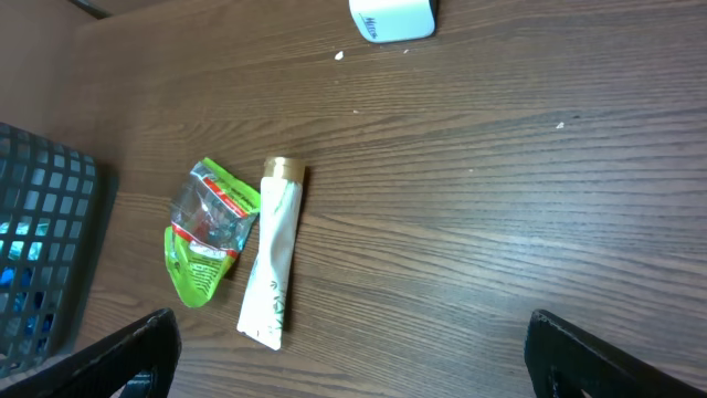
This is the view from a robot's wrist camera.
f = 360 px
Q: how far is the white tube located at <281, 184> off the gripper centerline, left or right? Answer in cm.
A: 8.0cm to the left.
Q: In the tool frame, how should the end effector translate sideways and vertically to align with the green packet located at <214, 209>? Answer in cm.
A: It's 17.7cm to the left and 13.4cm down in the gripper's frame.
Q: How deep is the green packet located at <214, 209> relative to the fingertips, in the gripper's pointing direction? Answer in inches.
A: 13.4in in the pointing direction.
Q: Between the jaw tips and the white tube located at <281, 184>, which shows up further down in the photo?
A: The jaw tips are further down in the photo.
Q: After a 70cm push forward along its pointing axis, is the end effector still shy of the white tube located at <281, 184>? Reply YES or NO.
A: NO
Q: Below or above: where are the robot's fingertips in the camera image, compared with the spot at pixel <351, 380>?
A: In the camera image, the robot's fingertips are above the spot at pixel <351, 380>.
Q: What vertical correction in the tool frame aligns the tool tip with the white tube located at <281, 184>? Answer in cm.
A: For the arm to point straight at the white tube located at <281, 184>, its up/down shift in gripper coordinates is 8.4cm down.
